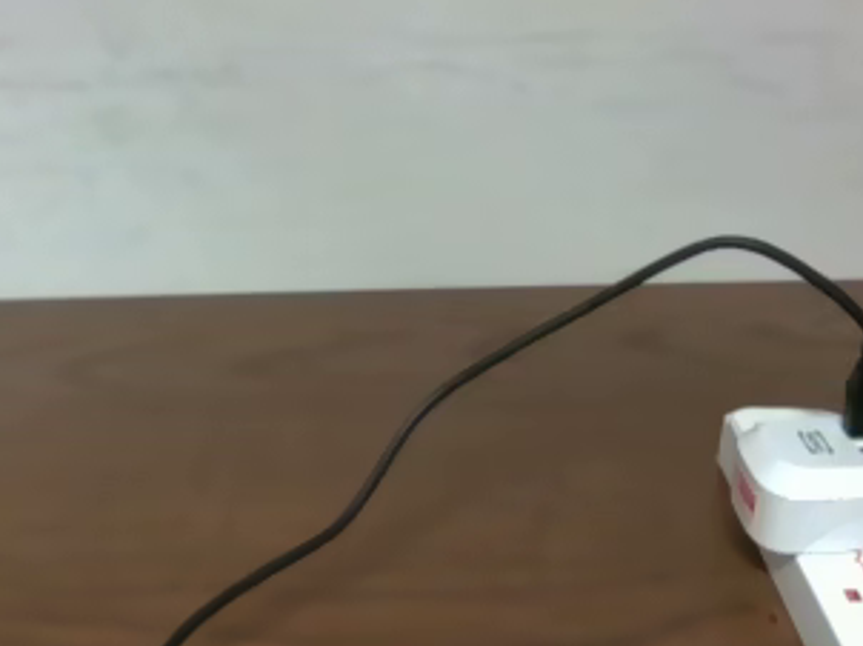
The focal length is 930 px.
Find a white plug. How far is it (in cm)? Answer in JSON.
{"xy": [830, 493], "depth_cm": 32.1}
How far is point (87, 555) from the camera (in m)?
0.393
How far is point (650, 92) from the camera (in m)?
0.558
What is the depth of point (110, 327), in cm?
59.1
